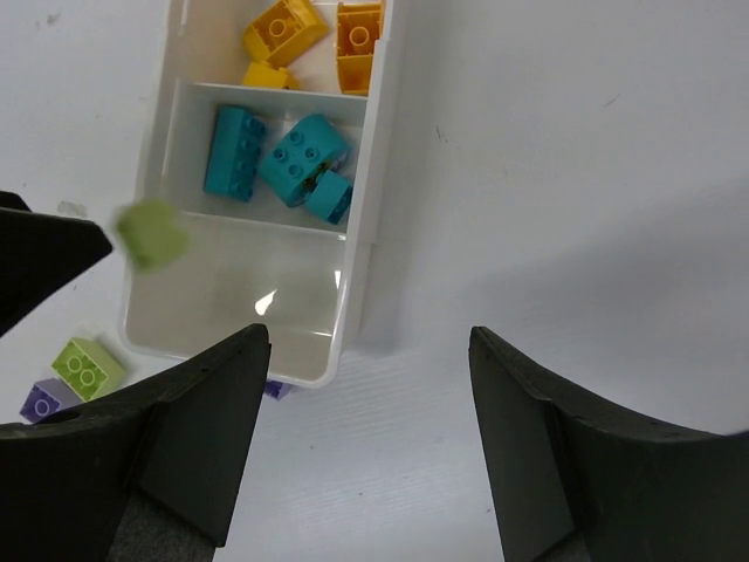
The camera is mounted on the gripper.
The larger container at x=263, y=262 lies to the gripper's left.
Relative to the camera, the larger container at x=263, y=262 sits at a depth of 36.1 cm.
